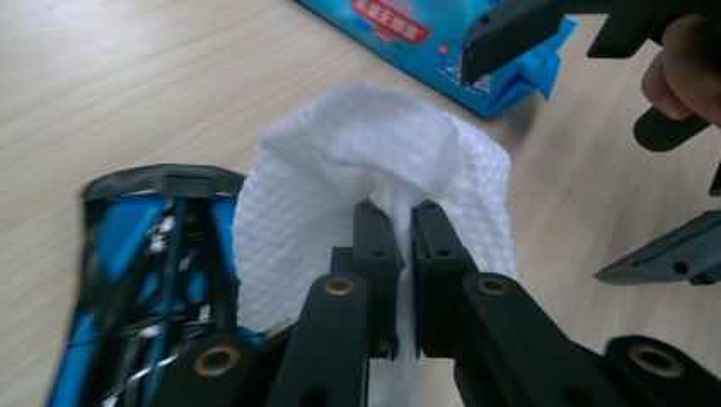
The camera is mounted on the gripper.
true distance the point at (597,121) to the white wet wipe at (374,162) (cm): 28
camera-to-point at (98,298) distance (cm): 12
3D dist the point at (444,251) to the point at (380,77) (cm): 20
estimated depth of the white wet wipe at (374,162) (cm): 9
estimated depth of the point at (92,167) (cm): 17
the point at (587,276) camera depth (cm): 21
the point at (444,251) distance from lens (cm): 7
